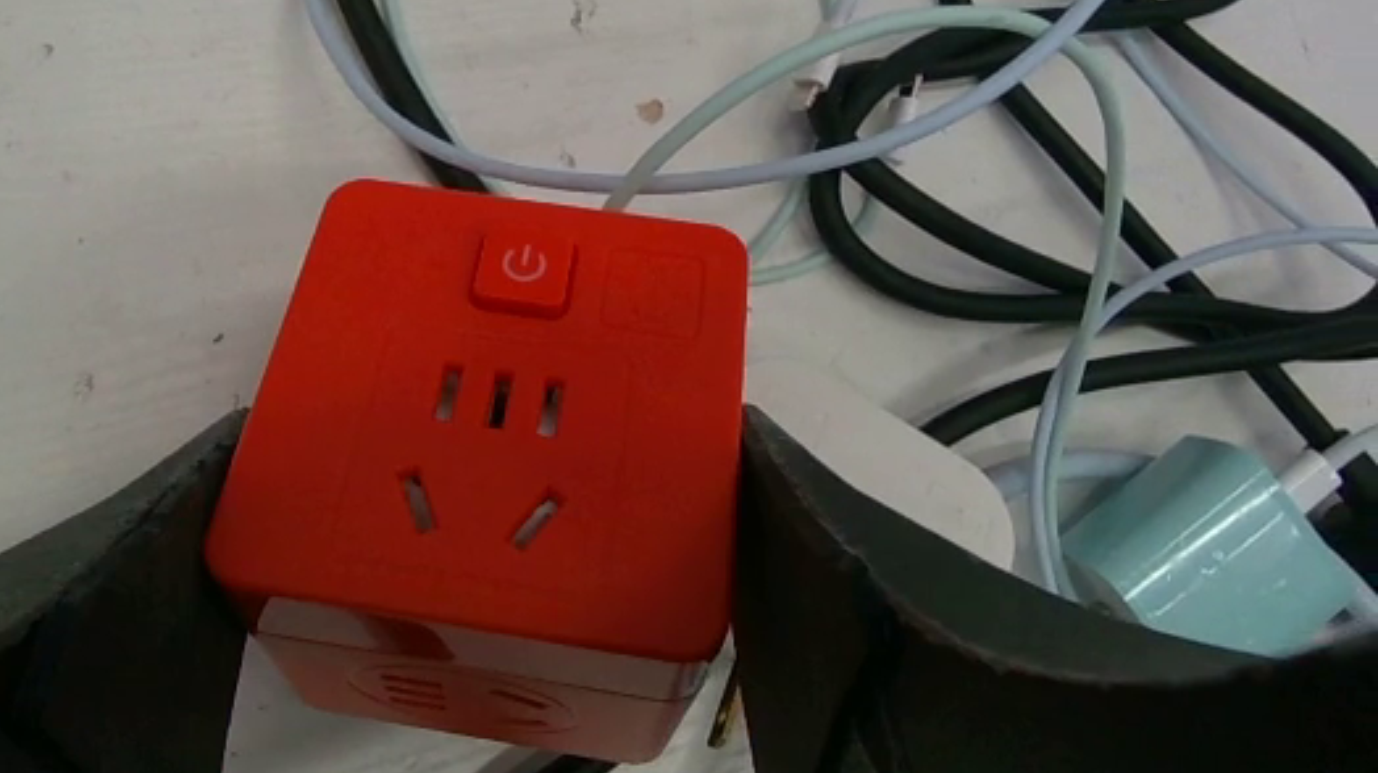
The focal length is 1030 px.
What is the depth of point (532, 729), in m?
0.137
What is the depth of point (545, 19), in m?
0.223
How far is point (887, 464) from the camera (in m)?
0.193
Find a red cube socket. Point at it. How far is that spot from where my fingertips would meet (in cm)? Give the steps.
Where the fingertips would meet: pixel (496, 423), depth ~ 14.8 cm
Red cube socket: pixel (474, 527), depth ~ 11.1 cm
Forward = object depth - fingertip depth = 11.1 - 14.8 = -3.7 cm
Right of the fingertips ~ 0.0 cm
Down from the fingertips ~ 0.5 cm
Straight-line distance = sqrt(forward**2 + right**2 + down**2) = sqrt((-3.7)**2 + 0.0**2 + 0.5**2) = 3.7 cm
